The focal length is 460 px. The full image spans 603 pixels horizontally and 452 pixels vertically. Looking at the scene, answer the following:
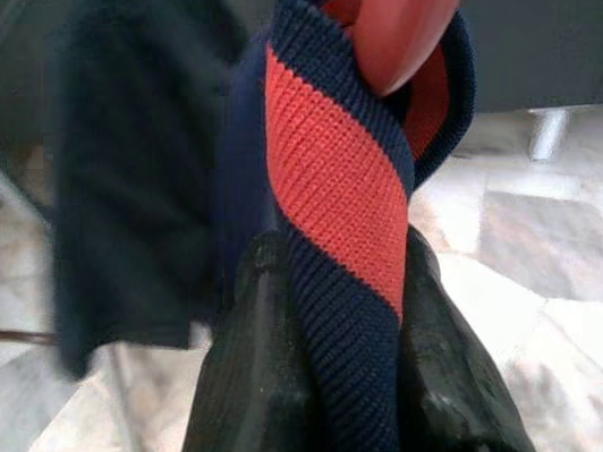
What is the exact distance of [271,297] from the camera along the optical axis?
0.210 feet

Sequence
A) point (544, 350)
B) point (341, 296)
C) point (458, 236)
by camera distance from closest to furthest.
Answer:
point (341, 296)
point (544, 350)
point (458, 236)

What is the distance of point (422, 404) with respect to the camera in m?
0.053

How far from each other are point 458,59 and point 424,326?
1.61 inches

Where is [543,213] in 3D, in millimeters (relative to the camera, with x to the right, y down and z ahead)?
(530, -28, 994)

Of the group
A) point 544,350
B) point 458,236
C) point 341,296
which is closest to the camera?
point 341,296

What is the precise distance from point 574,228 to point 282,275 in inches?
42.03

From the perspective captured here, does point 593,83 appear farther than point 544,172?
No

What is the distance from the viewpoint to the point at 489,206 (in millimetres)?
1017

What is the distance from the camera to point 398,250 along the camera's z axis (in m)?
0.062

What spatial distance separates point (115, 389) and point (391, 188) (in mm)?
717

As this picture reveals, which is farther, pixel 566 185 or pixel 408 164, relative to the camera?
pixel 566 185

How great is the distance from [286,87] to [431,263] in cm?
3.7

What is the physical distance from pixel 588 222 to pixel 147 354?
0.946 meters

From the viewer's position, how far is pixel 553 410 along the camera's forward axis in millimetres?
750

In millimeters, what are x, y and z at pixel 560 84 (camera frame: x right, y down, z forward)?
(467, -255, 814)

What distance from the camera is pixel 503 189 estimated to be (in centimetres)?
104.2

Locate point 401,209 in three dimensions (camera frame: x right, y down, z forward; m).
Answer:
(0.014, -0.002, 0.062)

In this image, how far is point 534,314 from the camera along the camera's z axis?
0.855 meters

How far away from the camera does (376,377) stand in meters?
0.056

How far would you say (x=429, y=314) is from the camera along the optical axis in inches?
2.48

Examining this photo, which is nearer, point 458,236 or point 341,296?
point 341,296

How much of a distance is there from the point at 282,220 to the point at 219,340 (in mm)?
20
